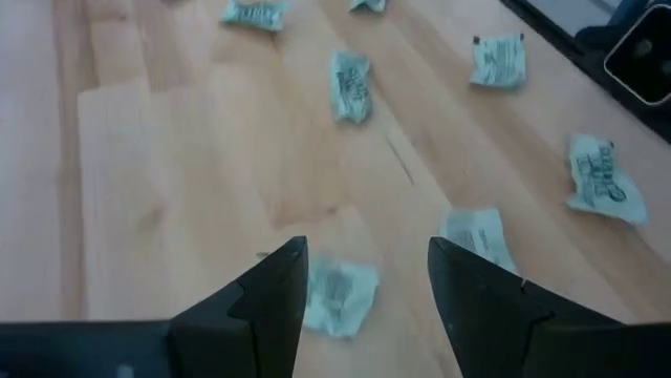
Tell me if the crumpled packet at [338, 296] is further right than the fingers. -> No.
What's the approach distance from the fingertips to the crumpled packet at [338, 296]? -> Projected onto the approach axis, the distance from the fingertips to the crumpled packet at [338, 296] comes to 2.6cm.
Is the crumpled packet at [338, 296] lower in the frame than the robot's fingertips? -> Yes.
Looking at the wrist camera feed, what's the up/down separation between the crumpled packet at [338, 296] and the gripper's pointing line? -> Measured in the wrist cam image, the crumpled packet at [338, 296]'s vertical distance from the end effector's aim line is 3.7cm down.
